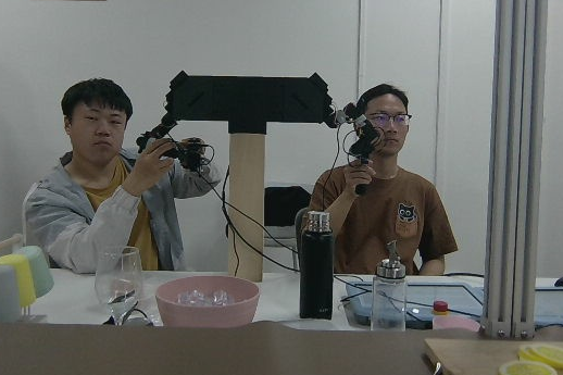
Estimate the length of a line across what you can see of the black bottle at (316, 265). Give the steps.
Actual size ≈ 6.8 cm
Opposite edges: (300, 265), (333, 265)
Apparent size = 333 - 300 = 33 px
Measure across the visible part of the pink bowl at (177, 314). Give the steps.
Actual size ≈ 17.6 cm
Opposite edges: (157, 301), (258, 301)
Apparent size = 258 - 157 = 101 px
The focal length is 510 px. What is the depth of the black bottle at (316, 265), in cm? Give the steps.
Depth = focal length * actual size / apparent size = 510 * 6.8 / 33 = 105.1 cm
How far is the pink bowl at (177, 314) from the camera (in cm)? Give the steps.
Depth = focal length * actual size / apparent size = 510 * 17.6 / 101 = 88.9 cm
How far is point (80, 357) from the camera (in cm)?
63.5
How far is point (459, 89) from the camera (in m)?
2.63
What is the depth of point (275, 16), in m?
2.55
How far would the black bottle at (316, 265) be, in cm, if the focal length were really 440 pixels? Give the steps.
Depth = focal length * actual size / apparent size = 440 * 6.8 / 33 = 90.7 cm
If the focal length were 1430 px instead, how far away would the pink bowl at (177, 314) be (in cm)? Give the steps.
Depth = focal length * actual size / apparent size = 1430 * 17.6 / 101 = 249.2 cm
